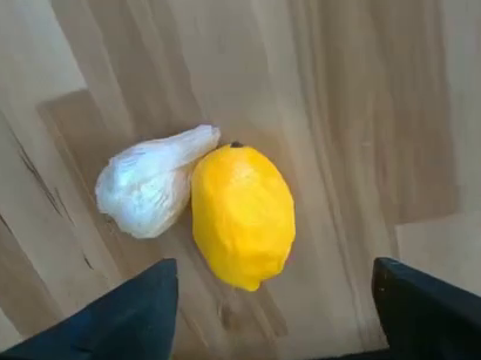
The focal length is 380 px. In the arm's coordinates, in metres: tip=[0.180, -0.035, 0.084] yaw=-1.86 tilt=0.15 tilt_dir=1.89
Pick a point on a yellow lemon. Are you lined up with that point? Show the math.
Yellow lemon: at (242, 215)
Where the gripper would land: (289, 182)
Error right in the picture: about -0.019 m
Error up in the picture: about -0.007 m
Picture right, in the arm's axes = (cos(yaw), sin(yaw)) = (cos(-1.86), sin(-1.86)) = (-0.285, -0.958)
Picture up, in the arm's axes = (-sin(yaw), cos(yaw)) = (0.958, -0.285)
Move = error right * picture right + error up * picture up = -0.019 * (-0.285, -0.958) + (-0.007) * (0.958, -0.285) = (-0.001, 0.020) m
Goal = tip + move = (0.180, -0.035) + (-0.001, 0.020) = (0.179, -0.015) m
Length of the move = sqrt((-0.001)^2 + 0.020^2) = 0.02002 m
Lined up (within 0.02 m)? 0.02002 >= 0.02, so no
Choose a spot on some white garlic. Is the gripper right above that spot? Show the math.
White garlic: at (146, 190)
Where the gripper would land: (289, 182)
Error right in the picture: about -0.061 m
Error up in the picture: about 0.001 m
Picture right, in the arm's axes = (cos(yaw), sin(yaw)) = (cos(-1.86), sin(-1.86)) = (-0.285, -0.958)
Picture up, in the arm's axes = (-sin(yaw), cos(yaw)) = (0.958, -0.285)
Move = error right * picture right + error up * picture up = -0.061 * (-0.285, -0.958) + 0.001 * (0.958, -0.285) = (0.018, 0.058) m
Goal = tip + move = (0.180, -0.035) + (0.018, 0.058) = (0.198, 0.023) m
Length of the move = sqrt(0.018^2 + 0.058^2) = 0.061 m
Lined up (within 0.02 m)? 0.061 >= 0.02, so no
